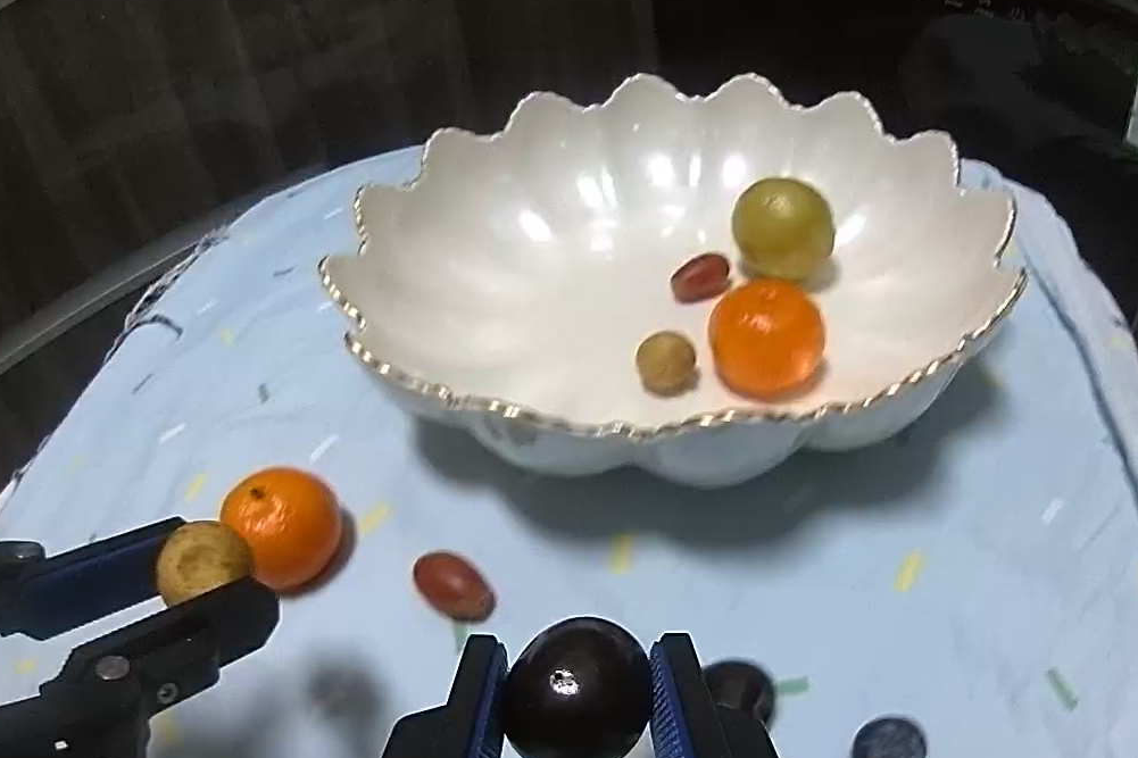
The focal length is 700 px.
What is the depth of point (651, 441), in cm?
18.5
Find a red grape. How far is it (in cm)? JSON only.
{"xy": [453, 584], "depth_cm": 21.8}
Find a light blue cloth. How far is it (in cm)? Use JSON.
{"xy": [963, 593], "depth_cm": 19.7}
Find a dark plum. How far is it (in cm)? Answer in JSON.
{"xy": [576, 709], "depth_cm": 10.7}
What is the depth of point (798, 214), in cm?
27.7
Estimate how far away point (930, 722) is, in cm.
17.2
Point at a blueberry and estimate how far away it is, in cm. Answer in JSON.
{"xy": [887, 752], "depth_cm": 16.0}
